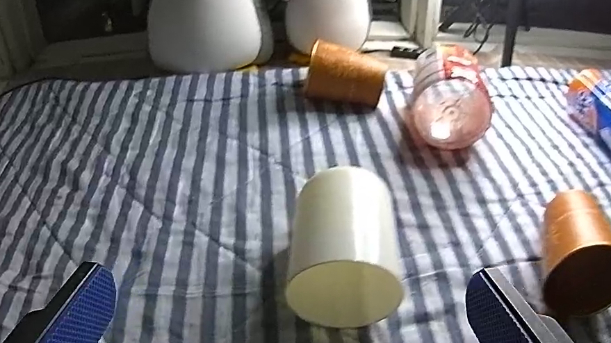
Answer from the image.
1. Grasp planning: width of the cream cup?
6.8 centimetres
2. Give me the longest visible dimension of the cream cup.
11.4 centimetres
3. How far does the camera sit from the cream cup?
24.1 centimetres
